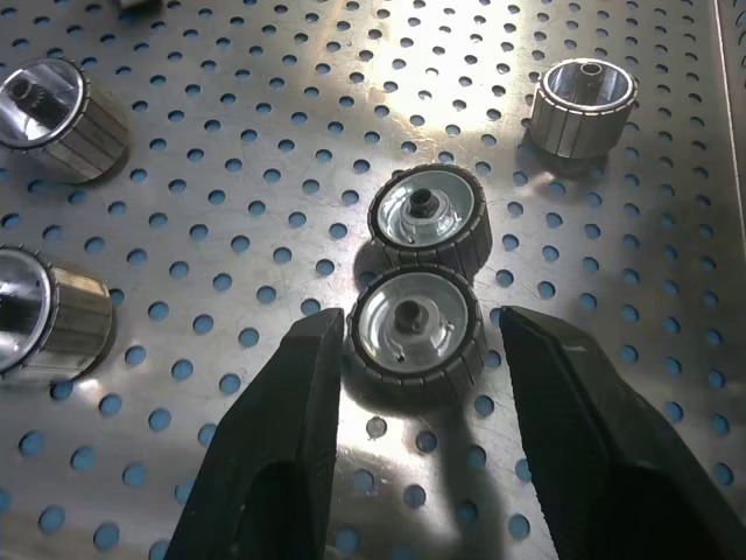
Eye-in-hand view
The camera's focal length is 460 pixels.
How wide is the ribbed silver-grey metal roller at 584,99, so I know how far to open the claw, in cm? Approximately 3.4 cm.
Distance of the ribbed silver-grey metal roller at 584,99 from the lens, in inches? Approximately 6.5 in.
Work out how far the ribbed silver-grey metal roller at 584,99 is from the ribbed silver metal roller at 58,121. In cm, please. Approximately 18.0 cm.
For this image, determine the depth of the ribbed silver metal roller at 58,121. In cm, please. Approximately 14.7 cm.
